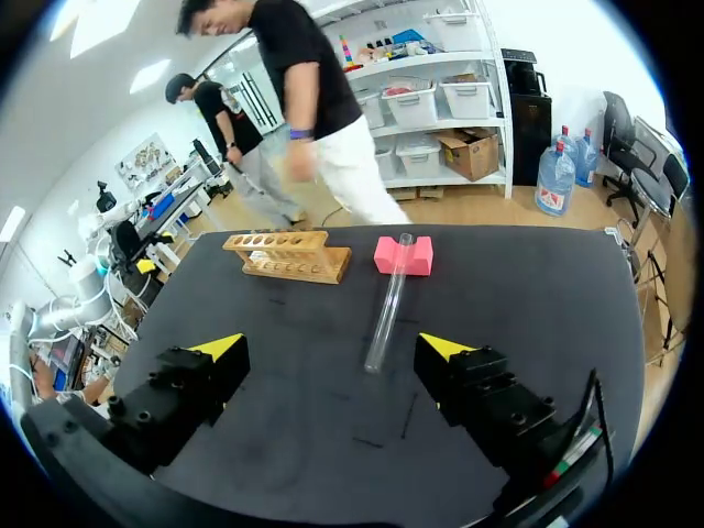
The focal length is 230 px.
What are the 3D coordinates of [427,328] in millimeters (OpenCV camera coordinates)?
(112, 91, 266)

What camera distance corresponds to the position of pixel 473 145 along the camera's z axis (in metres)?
1.096

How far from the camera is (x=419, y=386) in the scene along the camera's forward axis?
221 millimetres

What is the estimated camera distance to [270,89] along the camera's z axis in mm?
2979

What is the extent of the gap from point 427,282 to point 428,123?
1.162 m

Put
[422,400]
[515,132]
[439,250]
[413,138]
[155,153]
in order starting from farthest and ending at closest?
1. [155,153]
2. [413,138]
3. [515,132]
4. [439,250]
5. [422,400]

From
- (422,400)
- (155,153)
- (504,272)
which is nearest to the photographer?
(422,400)

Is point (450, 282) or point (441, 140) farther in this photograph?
point (441, 140)

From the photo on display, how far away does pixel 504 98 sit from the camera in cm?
80.0

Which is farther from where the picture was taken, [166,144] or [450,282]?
[166,144]

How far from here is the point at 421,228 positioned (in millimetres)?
383

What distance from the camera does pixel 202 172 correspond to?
3.393m

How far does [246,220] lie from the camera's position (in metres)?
2.477

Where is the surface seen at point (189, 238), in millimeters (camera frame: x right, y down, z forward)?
(-1990, -238, 2673)

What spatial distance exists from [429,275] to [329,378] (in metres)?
0.198

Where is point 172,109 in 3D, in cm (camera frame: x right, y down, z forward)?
(-321.2, -284.6, 296.0)

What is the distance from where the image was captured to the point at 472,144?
1.090 meters

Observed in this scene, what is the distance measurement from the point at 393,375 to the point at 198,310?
1.471ft

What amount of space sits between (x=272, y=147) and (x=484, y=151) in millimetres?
3885

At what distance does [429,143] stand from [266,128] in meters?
3.584

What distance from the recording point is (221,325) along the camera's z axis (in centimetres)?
40.4

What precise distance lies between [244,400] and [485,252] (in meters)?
0.425

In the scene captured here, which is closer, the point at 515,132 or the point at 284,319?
the point at 284,319
